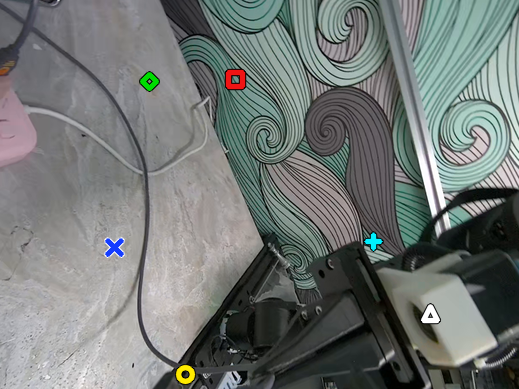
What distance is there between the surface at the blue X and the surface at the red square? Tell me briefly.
About 46 centimeters.
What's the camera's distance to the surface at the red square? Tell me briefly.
Looks like 70 centimeters.
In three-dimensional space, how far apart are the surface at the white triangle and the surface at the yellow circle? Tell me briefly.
Roughly 42 centimeters.
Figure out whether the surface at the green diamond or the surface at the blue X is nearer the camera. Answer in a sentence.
It looks like the surface at the blue X is nearer.
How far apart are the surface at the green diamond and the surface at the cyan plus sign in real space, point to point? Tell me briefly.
Straight line: 59 centimeters.
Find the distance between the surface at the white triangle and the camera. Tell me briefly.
12 centimeters or so.
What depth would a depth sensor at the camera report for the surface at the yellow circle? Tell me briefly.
Looks like 43 centimeters.
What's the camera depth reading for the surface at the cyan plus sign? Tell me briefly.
Roughly 70 centimeters.
